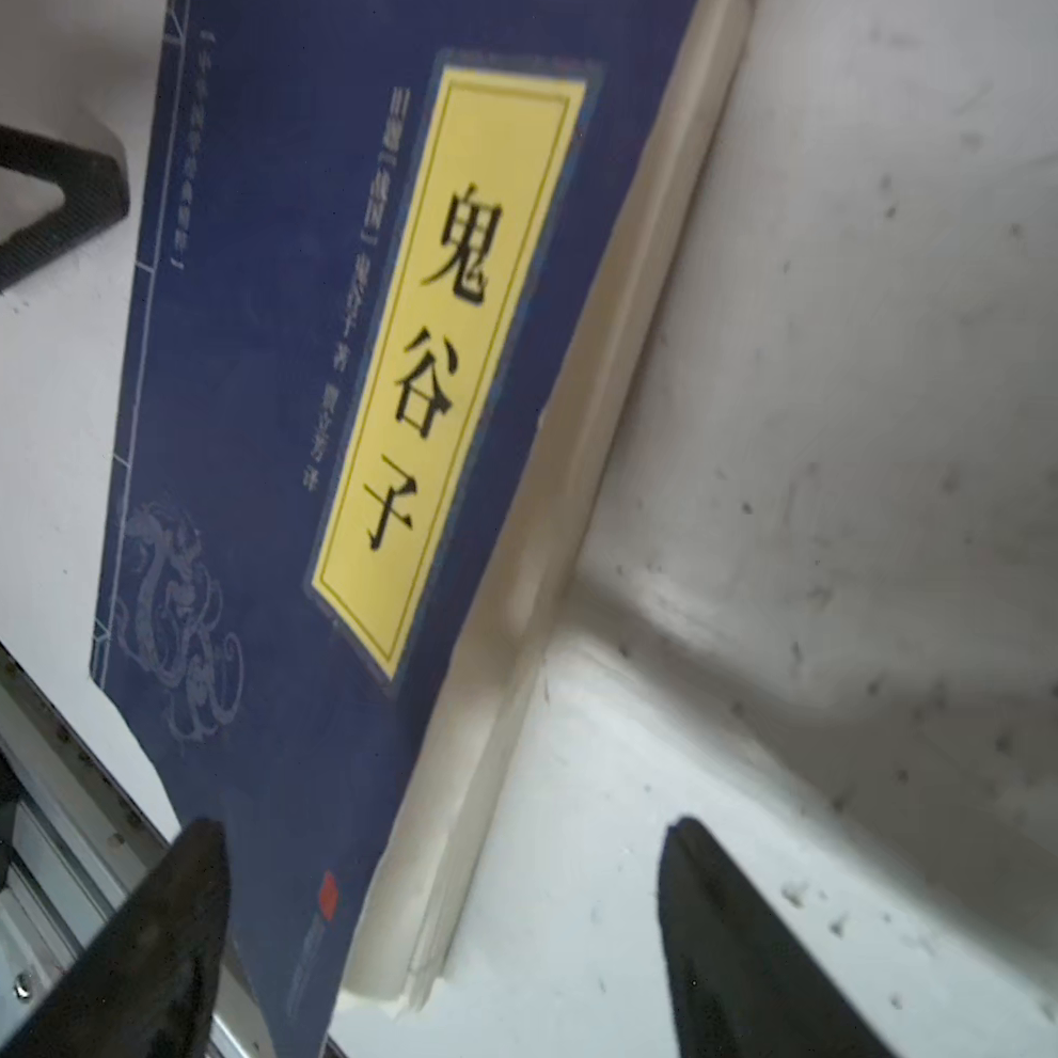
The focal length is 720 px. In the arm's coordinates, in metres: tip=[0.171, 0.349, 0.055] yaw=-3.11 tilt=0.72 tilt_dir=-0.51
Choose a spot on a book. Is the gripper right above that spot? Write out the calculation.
Book: pixel (437, 113)
Where the gripper would land: (590, 712)
Gap right in the picture ≈ -0.021 m
Gap up in the picture ≈ 0.098 m
Picture right, in the arm's axes = (cos(yaw), sin(yaw)) = (cos(-3.11), sin(-3.11)) = (-1.000, -0.032)
Picture up, in the arm's axes = (-sin(yaw), cos(yaw)) = (0.032, -1.000)
Move = gap right × picture right + gap up × picture up = -0.021 × (-1.000, -0.032) + 0.098 × (0.032, -1.000) = (0.024, -0.097) m
New position = tip + move = (0.171, 0.349) + (0.024, -0.097) = (0.195, 0.252) m
Distance to move = √(0.024² + (-0.097)²) = 0.100 m
Lined up (within 0.02 m)? 0.100 ≥ 0.02, so no
